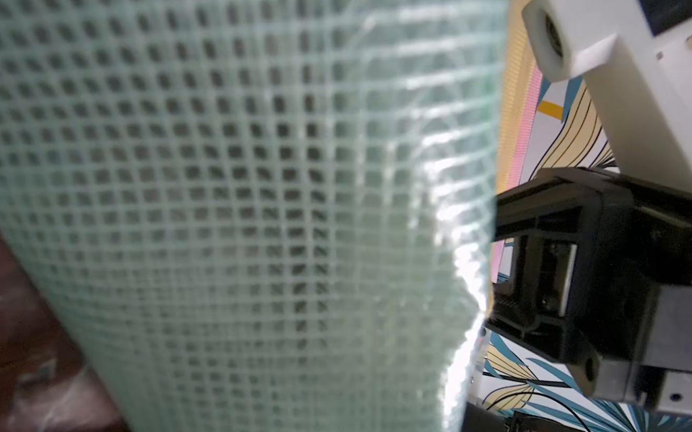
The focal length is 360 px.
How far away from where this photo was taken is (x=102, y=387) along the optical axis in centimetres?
7.1

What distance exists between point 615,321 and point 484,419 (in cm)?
36.8

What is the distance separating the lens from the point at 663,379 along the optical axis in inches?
4.95

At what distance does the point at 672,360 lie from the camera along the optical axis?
4.85 inches

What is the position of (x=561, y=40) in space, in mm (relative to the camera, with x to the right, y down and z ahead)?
(71, -55, 139)

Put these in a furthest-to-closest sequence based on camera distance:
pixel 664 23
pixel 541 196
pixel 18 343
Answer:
pixel 541 196
pixel 664 23
pixel 18 343

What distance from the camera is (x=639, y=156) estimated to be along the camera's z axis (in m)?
0.150

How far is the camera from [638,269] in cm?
12.8

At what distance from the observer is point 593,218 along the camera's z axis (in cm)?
14.0

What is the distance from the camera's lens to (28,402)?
58 mm

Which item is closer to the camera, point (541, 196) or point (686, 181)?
point (686, 181)

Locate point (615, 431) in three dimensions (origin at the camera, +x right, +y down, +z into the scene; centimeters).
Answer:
(46.7, 36.0, 67.3)

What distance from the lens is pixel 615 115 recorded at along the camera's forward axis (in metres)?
0.154

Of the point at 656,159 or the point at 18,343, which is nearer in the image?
the point at 18,343

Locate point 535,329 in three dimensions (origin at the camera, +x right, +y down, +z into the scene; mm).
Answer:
(78, 45, 159)

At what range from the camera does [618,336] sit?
13.4 cm

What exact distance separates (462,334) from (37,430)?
86mm

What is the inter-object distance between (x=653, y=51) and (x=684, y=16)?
10 millimetres

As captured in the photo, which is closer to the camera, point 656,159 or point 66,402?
point 66,402

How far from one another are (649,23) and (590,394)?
0.117 m

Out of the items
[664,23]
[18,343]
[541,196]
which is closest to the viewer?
[18,343]

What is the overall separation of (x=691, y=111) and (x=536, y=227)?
56 mm

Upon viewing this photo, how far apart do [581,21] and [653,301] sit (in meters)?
0.086
